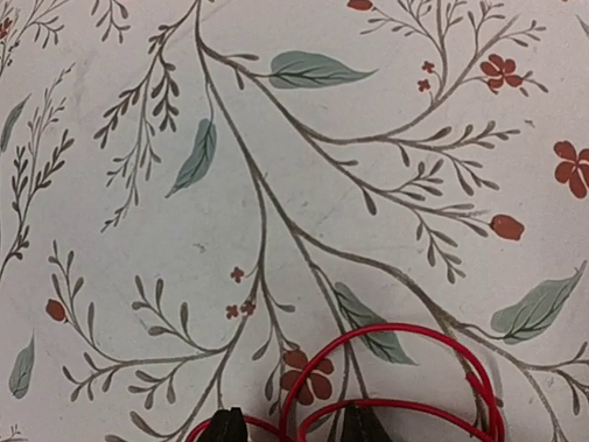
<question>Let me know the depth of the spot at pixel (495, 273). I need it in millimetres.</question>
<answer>94 mm.</answer>
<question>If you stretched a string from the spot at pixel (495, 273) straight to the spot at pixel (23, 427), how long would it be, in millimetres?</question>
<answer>176 mm.</answer>
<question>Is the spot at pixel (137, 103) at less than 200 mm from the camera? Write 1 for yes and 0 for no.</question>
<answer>1</answer>
